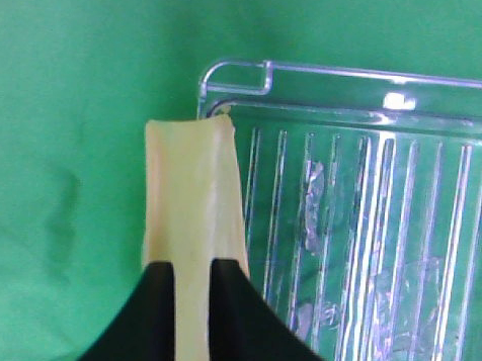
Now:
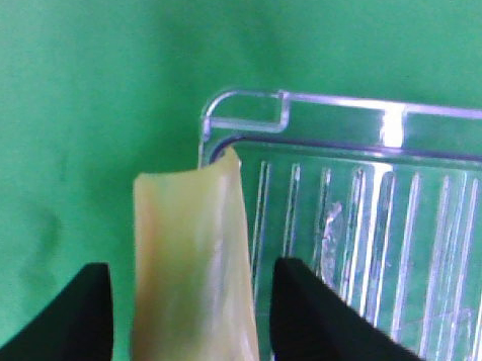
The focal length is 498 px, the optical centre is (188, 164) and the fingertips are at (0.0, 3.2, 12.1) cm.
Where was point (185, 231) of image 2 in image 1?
[187, 168]
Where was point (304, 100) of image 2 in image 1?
[286, 69]
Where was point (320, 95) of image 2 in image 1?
[300, 65]
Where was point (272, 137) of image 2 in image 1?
[259, 98]
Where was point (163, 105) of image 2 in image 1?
[166, 76]
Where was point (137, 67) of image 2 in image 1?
[145, 47]
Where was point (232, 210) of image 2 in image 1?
[225, 159]
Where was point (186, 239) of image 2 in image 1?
[188, 175]
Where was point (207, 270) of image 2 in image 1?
[205, 203]
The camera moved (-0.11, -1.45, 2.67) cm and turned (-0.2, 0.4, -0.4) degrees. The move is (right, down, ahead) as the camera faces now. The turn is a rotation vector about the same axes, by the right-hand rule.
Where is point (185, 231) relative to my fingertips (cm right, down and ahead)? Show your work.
Same point in image 1: (187, 168)
Lens distortion: small
With the camera's turn undone = (187, 168) rotated by (0.2, -0.4, 0.4) degrees = (184, 166)
Parallax in y = 166 - 231 = -65 px
Pixels from centre = 166 - 164 = 2 px
Depth = (focal length * move down - pixels from centre * move ahead) / parallax = (498 * (-1.45) - 2 * 2.67) / (-65) = (-722.1 - 5.34) / (-65) = -727.44 / (-65) = 11.2 cm
Right of the camera = (x - centre x) * depth / focal length = (185 - 188) * 11.2 / 498 = -0.1 cm
Down from the camera = (y - centre y) * depth / focal length = (231 - 164) * 11.2 / 498 = 1.5 cm
From the fingertips = (right, down, depth) - fingertips = (-0.1, 1.5, 11.2) - (0.0, 3.2, 12.1) = (-0.1, -1.7, -0.9) cm
Would closing now pinch that exact spot? no
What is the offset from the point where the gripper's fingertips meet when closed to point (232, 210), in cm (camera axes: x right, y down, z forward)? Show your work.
Same point in image 1: (225, 159)
Lens distortion: small
With the camera's turn undone = (225, 159) rotated by (0.2, -0.4, 0.4) degrees = (222, 158)
Parallax in y = 158 - 210 = -52 px
Pixels from centre = 158 - 164 = -6 px
Depth = (focal length * move down - pixels from centre * move ahead) / parallax = (498 * (-1.45) - (-6) * 2.67) / (-52) = (-722.1 - (-16.02)) / (-52) = -706.08 / (-52) = 13.6 cm
Right of the camera = (x - centre x) * depth / focal length = (232 - 188) * 13.6 / 498 = 1.2 cm
Down from the camera = (y - centre y) * depth / focal length = (210 - 164) * 13.6 / 498 = 1.3 cm
From the fingertips = (right, down, depth) - fingertips = (1.2, 1.3, 13.6) - (0.0, 3.2, 12.1) = (1.2, -1.9, 1.5) cm
Would closing now pinch that exact spot? no
